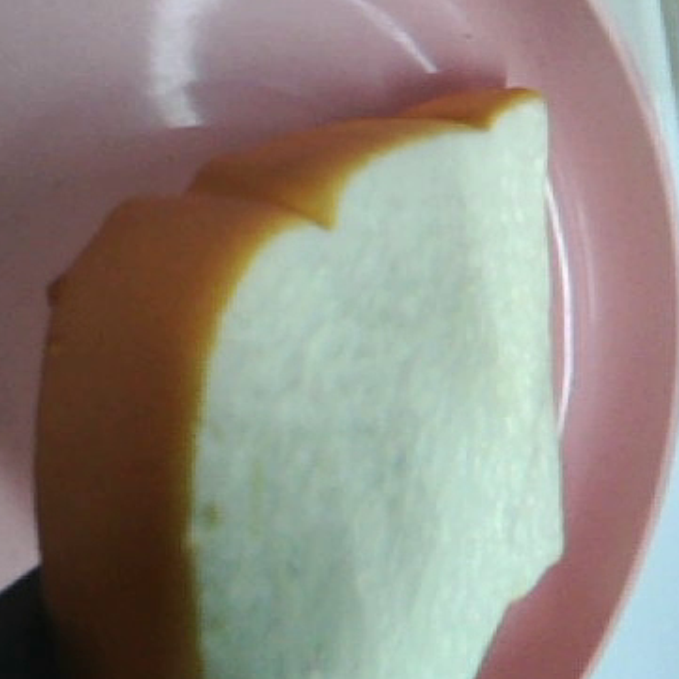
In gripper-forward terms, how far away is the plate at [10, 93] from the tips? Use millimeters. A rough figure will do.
50 millimetres
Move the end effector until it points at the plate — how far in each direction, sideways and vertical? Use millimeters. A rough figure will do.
left: 63 millimetres, up: 60 millimetres
